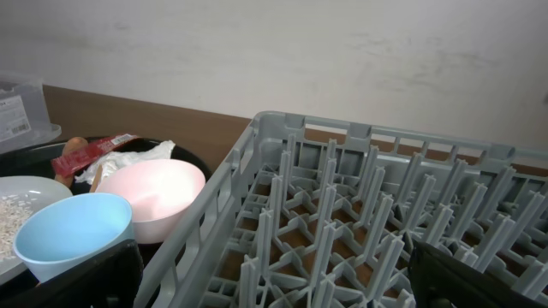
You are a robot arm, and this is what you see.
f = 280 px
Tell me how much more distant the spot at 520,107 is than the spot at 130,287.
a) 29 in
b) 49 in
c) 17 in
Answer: c
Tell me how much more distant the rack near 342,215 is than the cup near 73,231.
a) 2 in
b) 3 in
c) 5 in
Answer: c
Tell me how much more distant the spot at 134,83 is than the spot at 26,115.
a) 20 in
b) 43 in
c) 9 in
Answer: c
